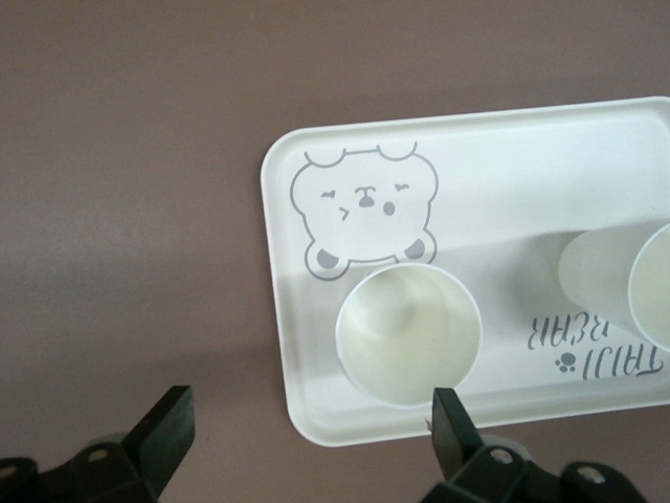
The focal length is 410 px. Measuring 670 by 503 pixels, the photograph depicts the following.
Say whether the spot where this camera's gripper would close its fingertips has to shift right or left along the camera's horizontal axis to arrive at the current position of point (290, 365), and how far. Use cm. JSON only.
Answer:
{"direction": "left", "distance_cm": 2.3}

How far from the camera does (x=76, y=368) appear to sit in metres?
0.285

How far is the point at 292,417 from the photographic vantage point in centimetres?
28.0

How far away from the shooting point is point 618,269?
0.734 feet

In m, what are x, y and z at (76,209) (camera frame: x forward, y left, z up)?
(0.277, 0.180, 0.033)

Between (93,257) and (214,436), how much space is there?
153 millimetres

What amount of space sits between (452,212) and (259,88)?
15.9 cm

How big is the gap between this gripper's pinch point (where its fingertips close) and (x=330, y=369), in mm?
125

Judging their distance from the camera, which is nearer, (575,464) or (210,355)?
(575,464)

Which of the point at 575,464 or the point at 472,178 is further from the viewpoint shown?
the point at 472,178

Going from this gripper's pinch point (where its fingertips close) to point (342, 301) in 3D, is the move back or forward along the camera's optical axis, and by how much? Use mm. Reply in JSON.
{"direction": "forward", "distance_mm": 121}

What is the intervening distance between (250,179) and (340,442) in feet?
0.638

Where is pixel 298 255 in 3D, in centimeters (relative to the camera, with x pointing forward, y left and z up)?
(28.1, 2.7, 0.1)

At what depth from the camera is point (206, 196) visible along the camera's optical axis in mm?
281

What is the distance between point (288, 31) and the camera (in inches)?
10.82

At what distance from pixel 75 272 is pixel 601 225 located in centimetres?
37.4

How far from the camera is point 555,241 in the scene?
290 millimetres

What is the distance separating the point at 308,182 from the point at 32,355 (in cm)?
22.9

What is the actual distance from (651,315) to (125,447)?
28.3 cm

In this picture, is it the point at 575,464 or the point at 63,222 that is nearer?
the point at 575,464

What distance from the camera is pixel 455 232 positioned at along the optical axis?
11.26 inches

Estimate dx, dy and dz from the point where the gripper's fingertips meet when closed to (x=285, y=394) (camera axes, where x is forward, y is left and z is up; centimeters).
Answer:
(12.8, 2.8, -3.8)

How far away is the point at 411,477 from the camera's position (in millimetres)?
301

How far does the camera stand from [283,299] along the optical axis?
282 millimetres

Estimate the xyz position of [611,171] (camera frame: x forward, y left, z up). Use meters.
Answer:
(0.287, -0.195, 0.061)
